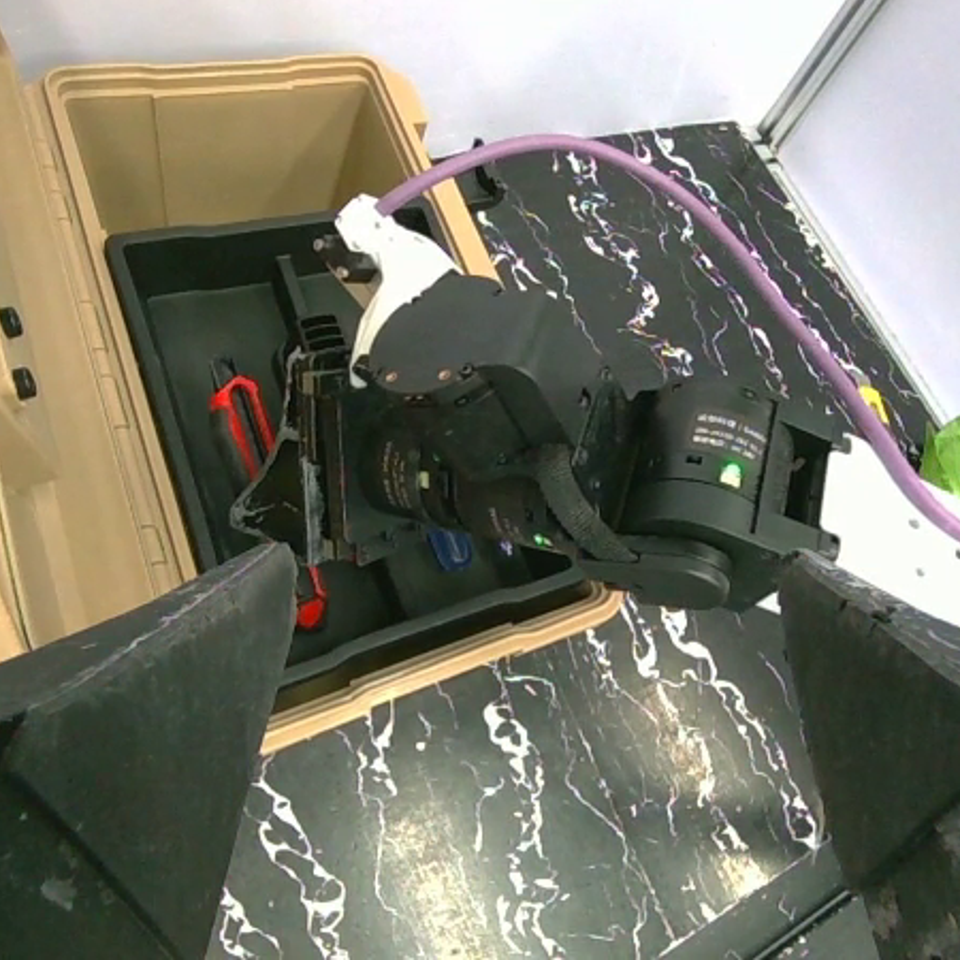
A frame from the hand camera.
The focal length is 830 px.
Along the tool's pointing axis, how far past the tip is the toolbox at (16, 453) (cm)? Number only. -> 12.8
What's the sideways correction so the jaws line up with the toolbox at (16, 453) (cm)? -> 20.6 left
